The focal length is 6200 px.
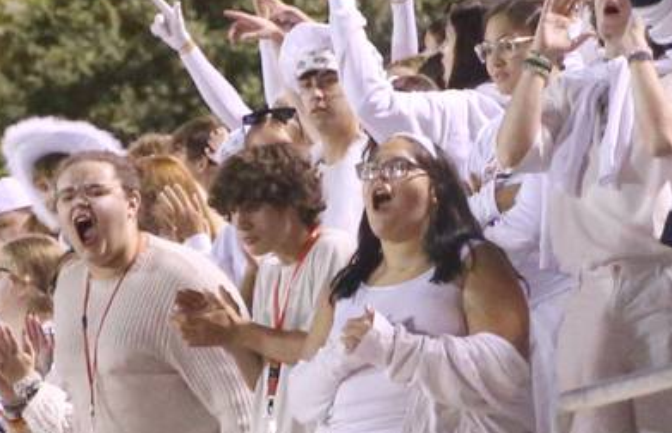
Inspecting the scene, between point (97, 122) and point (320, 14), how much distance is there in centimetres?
323

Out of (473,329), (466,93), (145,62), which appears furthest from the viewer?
(145,62)

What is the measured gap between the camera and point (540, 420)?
568 inches

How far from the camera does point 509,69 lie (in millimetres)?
15184

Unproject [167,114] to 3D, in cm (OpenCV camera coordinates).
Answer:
(-95, -58, 3505)

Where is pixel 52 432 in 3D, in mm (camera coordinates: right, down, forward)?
(-728, 554, 15901)

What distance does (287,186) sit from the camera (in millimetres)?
14634

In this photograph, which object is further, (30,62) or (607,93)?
(30,62)

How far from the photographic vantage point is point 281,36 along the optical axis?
56.5 feet

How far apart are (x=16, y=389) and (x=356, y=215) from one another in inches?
38.7

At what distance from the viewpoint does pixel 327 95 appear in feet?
52.9

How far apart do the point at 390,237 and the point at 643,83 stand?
769 millimetres

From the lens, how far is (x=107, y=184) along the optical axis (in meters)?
15.4

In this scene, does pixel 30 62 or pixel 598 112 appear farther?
pixel 30 62

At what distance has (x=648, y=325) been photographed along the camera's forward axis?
44.7ft

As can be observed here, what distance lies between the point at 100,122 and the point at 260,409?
2046cm

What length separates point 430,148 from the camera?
45.5 ft

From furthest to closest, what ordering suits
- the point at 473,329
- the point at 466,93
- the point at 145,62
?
the point at 145,62
the point at 466,93
the point at 473,329

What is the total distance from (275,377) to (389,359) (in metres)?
1.53

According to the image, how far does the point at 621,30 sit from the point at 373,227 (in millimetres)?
711

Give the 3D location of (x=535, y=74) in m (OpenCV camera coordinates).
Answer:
(0.45, -0.32, 14.11)

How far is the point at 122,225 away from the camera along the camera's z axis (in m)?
15.4

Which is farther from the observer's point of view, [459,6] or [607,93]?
[459,6]
